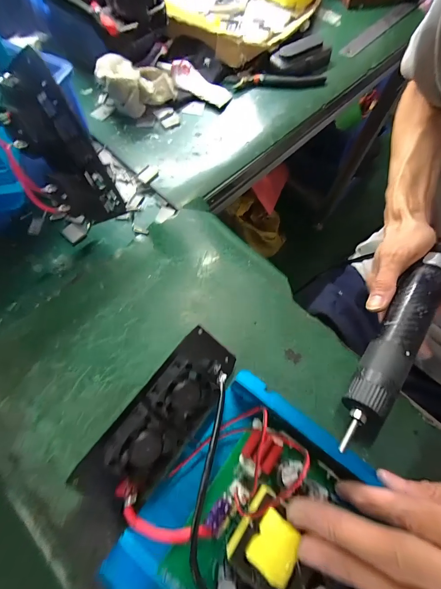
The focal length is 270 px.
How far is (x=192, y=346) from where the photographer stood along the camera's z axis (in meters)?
0.221

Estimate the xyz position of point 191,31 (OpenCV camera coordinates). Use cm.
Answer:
(-4.2, -37.5, 39.0)

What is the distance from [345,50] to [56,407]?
2.134ft

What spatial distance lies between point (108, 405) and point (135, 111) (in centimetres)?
36.0

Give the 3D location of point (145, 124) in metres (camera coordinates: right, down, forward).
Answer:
(-0.101, -0.229, 0.368)

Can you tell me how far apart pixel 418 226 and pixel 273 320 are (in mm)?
177

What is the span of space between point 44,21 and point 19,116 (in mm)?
301

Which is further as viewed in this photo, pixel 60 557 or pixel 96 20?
pixel 96 20

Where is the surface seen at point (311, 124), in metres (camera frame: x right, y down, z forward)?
(0.136, -0.256, 0.411)

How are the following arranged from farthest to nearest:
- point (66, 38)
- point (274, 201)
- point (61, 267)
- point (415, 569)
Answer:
point (274, 201) → point (66, 38) → point (61, 267) → point (415, 569)

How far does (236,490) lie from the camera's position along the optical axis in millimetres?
193

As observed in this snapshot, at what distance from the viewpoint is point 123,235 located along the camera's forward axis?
1.011ft

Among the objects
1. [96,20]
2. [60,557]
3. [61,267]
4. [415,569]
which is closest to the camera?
[415,569]

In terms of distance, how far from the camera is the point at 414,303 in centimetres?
24.5

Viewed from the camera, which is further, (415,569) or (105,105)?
(105,105)

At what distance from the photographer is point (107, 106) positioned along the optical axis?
1.240ft

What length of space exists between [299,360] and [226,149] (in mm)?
313

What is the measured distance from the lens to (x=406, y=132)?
13.10 inches

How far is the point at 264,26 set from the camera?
1.408 ft

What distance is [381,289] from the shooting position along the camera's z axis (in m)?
0.265

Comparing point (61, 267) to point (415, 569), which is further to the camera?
point (61, 267)

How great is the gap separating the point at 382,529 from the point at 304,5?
69.3 cm

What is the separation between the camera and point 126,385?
0.243 metres
